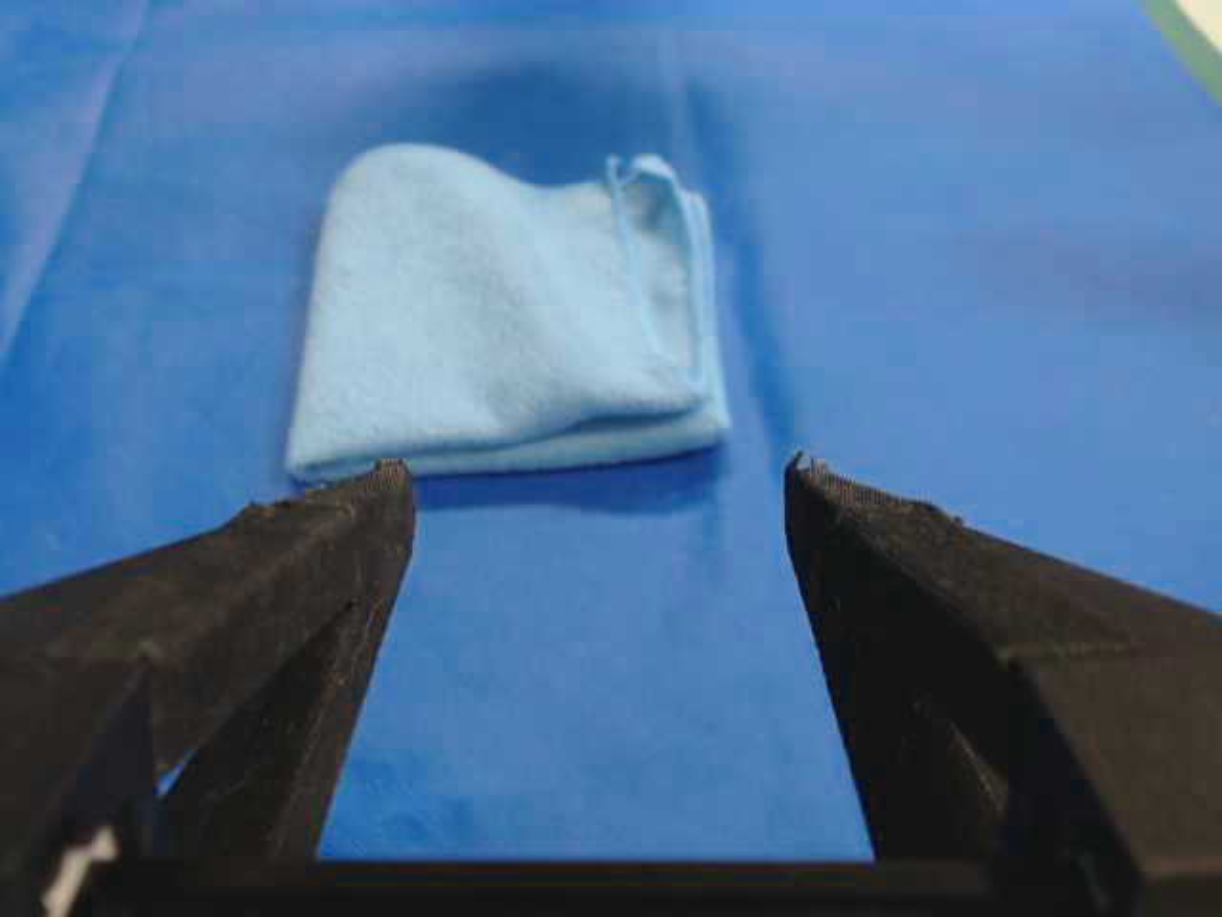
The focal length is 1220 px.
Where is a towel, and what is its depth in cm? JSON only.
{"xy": [503, 323], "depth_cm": 42.9}
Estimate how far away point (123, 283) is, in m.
0.488
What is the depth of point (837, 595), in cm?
14.2
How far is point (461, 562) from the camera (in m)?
0.390
